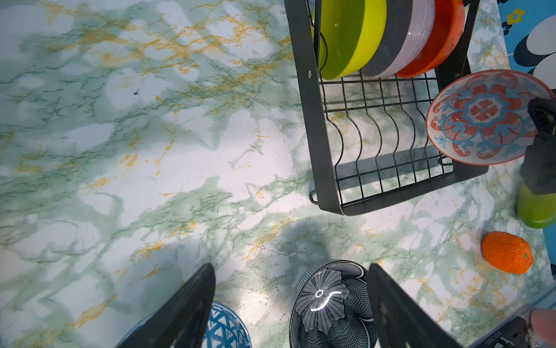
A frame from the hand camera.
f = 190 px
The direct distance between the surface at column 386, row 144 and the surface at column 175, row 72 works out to 0.328 m.
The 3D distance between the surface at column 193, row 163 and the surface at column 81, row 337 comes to 0.183 m.
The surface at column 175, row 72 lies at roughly 0.234 m from the camera.
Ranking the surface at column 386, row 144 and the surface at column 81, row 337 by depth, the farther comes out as the surface at column 386, row 144.
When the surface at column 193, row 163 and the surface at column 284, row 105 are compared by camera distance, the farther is the surface at column 284, row 105.
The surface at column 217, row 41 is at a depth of 0.253 m.
